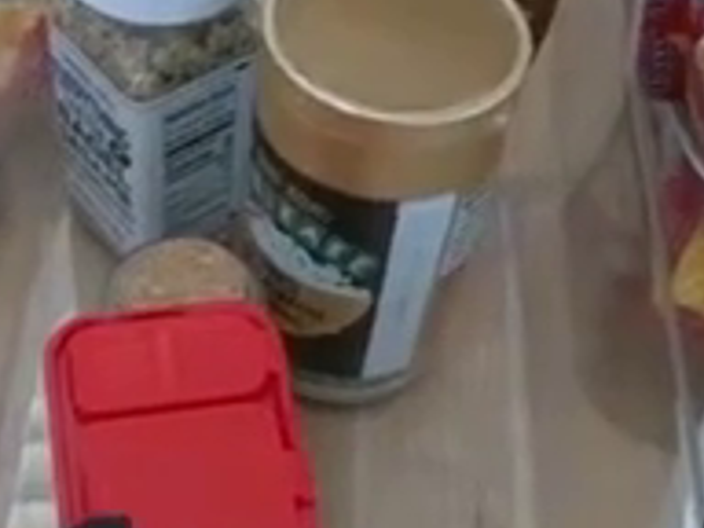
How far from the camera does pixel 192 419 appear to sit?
232 mm

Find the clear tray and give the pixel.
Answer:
(1, 386)

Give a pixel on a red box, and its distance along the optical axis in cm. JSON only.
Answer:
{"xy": [185, 504], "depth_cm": 22.0}

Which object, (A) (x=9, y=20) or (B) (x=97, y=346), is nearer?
(B) (x=97, y=346)

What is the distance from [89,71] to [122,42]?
0.061 ft

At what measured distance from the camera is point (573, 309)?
0.368m

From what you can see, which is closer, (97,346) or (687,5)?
(97,346)

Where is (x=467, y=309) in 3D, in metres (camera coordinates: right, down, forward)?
(0.035, 0.015, 0.363)

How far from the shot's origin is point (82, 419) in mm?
230

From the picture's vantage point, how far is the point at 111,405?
0.232 meters

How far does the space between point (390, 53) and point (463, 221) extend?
45 mm

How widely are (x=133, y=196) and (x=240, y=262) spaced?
4.7 cm

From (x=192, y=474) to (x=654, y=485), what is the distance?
6.32 inches

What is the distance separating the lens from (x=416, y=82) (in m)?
0.264

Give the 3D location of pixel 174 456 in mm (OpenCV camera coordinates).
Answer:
(-34, 37, 226)

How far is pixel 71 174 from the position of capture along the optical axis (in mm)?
344

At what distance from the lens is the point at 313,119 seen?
25.5 centimetres

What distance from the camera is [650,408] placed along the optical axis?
34.9cm
